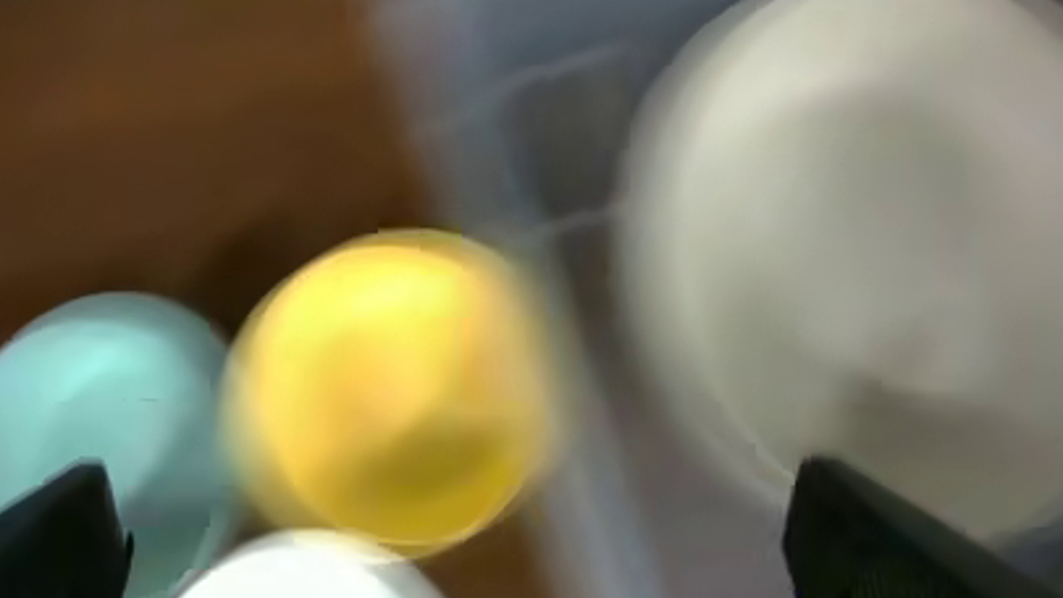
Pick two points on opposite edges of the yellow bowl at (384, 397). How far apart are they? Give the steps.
Physical size ≈ 12.2 cm
Opposite edges: (387, 234), (387, 546)
Size in the image = 546 − 234 = 312 px
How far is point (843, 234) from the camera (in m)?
0.347
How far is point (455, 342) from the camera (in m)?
0.377
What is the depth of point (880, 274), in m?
0.345
